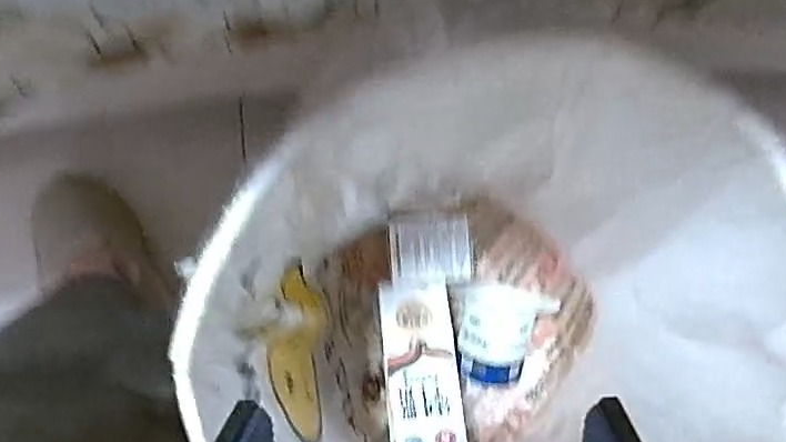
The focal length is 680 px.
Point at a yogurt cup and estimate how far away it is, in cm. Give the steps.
Location: (497, 332)
Edges: (501, 282), (512, 387)
Size in pixels = sqrt((512 - 501)**2 + (387 - 282)**2) = 106 px
True size ~ 7.6 cm
Depth = focal length * true size / size in pixels = 680 * 7.6 / 106 = 48.8 cm
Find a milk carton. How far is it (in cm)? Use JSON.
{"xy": [420, 371], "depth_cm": 44.7}
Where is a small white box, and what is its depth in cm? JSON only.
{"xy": [429, 242], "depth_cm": 45.7}
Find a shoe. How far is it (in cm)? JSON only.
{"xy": [83, 233], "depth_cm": 42.9}
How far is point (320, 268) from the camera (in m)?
0.405
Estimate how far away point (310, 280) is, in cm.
38.5
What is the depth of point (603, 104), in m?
0.278
